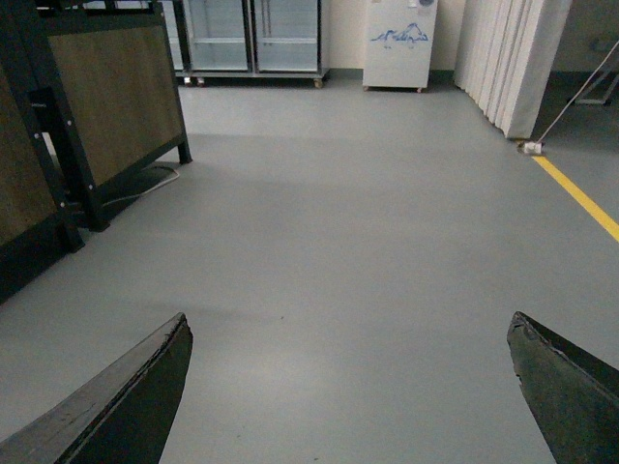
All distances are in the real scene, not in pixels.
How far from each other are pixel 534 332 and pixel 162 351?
0.09 meters

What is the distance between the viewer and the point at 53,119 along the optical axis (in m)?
1.09

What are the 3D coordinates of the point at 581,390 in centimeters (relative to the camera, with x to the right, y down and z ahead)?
(5.3, 3.0, 7.4)

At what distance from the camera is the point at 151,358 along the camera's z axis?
79 millimetres

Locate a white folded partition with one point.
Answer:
(513, 58)

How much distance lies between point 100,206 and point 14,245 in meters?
0.32

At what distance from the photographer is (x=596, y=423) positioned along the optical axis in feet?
0.23

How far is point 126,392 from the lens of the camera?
0.07 m

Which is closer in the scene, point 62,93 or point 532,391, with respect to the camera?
point 532,391

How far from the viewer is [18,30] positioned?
3.119ft

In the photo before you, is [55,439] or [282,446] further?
[282,446]

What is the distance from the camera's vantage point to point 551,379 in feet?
0.27

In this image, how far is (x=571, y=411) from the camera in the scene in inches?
2.95

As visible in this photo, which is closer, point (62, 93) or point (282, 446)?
point (282, 446)

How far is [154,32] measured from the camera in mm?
1468

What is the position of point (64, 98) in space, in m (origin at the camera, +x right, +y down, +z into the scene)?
(-0.703, -0.396, 1.089)

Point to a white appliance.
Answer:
(398,40)

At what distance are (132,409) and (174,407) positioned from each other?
18 mm

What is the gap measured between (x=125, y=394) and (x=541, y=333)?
8.9 centimetres
